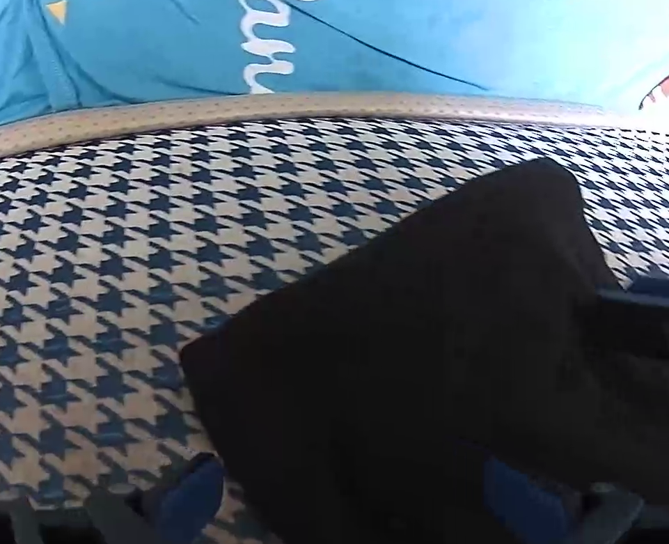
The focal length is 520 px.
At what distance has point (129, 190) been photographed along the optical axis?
0.279 m

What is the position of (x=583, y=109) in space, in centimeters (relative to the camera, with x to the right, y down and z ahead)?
(23.7, -16.6, 44.8)

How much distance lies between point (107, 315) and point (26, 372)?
0.149 feet

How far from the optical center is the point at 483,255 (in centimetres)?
19.7

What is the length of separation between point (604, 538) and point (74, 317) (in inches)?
8.63

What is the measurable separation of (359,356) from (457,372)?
3.5 cm

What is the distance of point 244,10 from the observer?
34.1 cm

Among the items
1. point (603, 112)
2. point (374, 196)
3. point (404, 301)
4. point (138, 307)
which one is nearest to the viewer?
point (404, 301)

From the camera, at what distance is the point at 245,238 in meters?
0.260

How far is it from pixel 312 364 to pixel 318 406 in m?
0.015

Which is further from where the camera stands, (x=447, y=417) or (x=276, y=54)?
(x=276, y=54)

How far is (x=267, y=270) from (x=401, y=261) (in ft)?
0.256

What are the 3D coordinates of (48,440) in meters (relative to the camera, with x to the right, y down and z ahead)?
(-0.113, 0.062, 0.172)

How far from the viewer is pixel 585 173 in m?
0.366

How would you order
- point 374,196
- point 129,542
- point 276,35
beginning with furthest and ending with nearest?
point 276,35, point 374,196, point 129,542

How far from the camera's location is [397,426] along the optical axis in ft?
0.542

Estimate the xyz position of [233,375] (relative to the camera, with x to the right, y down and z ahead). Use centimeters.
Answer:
(-3.6, 3.6, 18.0)

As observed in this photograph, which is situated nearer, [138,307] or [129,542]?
[129,542]

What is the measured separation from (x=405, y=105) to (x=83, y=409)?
31.0cm

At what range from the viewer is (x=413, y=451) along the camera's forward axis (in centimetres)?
16.1

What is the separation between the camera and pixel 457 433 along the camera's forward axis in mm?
164

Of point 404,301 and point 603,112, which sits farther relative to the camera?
point 603,112

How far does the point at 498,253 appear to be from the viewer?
198mm
